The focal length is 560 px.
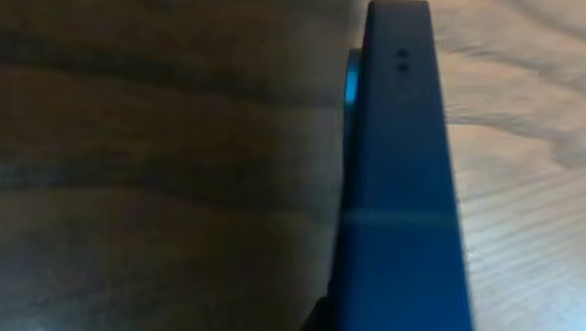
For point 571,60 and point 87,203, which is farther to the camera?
point 571,60

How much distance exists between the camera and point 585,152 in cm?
15.6

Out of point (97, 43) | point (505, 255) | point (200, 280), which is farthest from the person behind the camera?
point (505, 255)

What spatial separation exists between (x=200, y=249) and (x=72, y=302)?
1.8 cm

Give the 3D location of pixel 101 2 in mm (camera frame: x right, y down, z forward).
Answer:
(-22, -19, 66)

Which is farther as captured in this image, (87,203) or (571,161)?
(571,161)

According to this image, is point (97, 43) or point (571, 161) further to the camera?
point (571, 161)

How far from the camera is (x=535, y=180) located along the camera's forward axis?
14.4cm

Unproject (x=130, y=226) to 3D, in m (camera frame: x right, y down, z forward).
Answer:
(-0.022, 0.008, 0.081)

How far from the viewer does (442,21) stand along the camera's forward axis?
9.8cm

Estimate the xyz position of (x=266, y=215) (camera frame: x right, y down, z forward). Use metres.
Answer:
(-0.004, 0.008, 0.094)

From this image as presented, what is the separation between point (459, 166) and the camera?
12.0cm

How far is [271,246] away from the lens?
0.321 feet

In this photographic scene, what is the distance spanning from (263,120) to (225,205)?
1.5 centimetres

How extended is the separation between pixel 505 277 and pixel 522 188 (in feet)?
0.100

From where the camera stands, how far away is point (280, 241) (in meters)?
0.099

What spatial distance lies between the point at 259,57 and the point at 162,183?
0.022 meters

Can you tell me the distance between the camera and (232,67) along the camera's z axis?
0.259ft

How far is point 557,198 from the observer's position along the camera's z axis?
157mm

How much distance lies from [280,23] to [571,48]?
86 mm

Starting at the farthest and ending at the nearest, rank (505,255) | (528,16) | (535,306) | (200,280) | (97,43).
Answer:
(535,306)
(505,255)
(528,16)
(200,280)
(97,43)

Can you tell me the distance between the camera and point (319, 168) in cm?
9.6

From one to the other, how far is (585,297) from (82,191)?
200 mm
